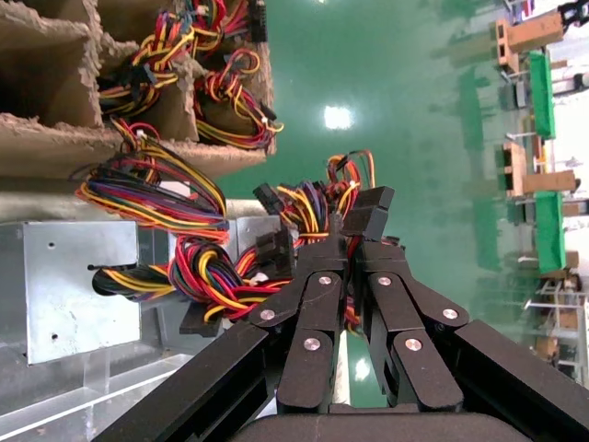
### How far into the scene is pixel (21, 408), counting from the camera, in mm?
391

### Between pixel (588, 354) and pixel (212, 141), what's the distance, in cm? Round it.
617

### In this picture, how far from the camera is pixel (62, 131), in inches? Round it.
13

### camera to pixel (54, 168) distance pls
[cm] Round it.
38

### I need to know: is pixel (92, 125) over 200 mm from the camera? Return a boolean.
true

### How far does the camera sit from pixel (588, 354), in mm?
4891

